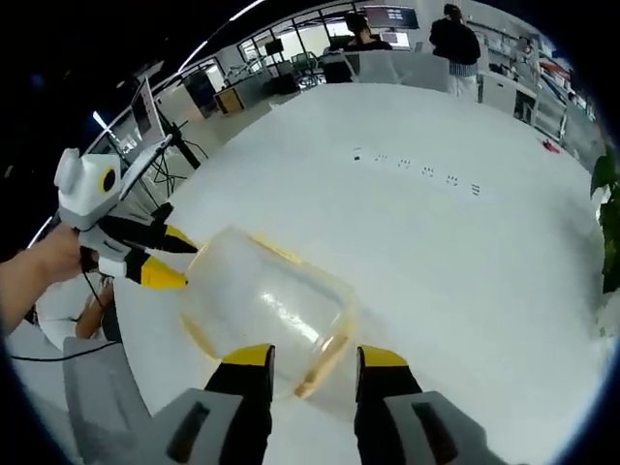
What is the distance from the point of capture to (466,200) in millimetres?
229

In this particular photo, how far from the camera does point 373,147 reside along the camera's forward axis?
34.4 cm

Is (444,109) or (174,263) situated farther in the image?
(444,109)

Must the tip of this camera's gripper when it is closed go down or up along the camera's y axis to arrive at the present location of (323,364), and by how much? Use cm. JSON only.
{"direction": "down", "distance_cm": 2.5}

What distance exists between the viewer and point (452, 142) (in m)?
0.302

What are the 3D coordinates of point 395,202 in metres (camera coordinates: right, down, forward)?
(0.116, -0.063, 0.260)

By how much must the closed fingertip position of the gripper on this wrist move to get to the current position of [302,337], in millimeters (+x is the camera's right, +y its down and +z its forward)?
(-20, 39, 74)

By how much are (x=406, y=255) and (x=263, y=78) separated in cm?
516.0

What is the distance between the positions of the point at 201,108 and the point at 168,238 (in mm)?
5891

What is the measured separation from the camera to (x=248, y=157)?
1.514 feet

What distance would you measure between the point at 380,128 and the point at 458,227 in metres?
0.297

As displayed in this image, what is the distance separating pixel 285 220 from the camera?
299 mm

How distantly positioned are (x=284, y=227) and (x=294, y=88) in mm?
4857

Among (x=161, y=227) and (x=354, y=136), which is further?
(x=354, y=136)

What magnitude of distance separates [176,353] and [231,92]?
16.204ft

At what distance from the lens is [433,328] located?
16.6cm

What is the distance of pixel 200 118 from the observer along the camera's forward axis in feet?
13.141

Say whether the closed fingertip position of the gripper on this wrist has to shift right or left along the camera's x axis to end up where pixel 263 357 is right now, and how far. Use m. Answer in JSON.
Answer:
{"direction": "left", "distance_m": 0.034}

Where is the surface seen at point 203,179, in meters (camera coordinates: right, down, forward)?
(-0.295, -0.189, 0.483)

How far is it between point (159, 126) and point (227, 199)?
1.310ft

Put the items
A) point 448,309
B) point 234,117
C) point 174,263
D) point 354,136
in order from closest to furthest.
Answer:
point 448,309
point 174,263
point 354,136
point 234,117

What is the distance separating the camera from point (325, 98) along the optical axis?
599mm

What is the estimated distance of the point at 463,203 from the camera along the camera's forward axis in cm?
22.7

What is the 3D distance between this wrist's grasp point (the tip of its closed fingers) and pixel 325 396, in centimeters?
9.6

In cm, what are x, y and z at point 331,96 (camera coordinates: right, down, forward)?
(7.5, -56.2, 59.8)

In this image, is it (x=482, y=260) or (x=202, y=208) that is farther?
(x=202, y=208)

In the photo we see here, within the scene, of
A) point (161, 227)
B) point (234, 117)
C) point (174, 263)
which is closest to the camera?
point (161, 227)
